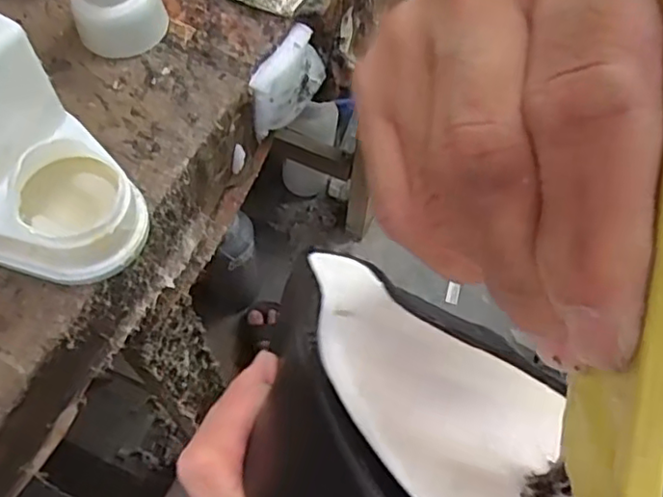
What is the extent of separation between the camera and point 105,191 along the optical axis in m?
0.414

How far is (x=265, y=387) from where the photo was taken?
8.28 inches

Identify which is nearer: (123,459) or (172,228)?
(172,228)

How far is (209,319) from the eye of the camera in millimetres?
1174

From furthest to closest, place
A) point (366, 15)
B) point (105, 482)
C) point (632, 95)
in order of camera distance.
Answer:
1. point (105, 482)
2. point (366, 15)
3. point (632, 95)

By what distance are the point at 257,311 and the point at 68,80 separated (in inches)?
25.79

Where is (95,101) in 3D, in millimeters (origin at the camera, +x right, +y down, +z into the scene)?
(-179, -112, 483)

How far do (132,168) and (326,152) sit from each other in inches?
25.26

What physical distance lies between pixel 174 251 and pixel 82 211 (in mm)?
97

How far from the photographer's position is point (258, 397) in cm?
20.0

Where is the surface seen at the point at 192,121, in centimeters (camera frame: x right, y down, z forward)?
(-10.5, -9.6, 47.9)

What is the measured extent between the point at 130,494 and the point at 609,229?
102.4 centimetres

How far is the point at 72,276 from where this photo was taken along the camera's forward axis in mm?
405

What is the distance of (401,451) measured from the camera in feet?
0.441

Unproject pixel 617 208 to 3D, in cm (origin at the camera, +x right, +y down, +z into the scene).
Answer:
(4.2, -0.6, 9.3)

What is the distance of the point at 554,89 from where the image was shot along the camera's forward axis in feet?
0.309

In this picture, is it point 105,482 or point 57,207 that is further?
point 105,482

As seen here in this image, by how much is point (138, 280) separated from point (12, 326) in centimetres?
9.2

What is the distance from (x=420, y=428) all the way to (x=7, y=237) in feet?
1.068

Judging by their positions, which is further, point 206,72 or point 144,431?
point 144,431

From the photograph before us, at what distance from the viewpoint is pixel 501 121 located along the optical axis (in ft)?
0.328

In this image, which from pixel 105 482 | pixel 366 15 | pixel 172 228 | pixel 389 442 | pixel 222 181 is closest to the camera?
pixel 389 442

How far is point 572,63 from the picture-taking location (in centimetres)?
9.4
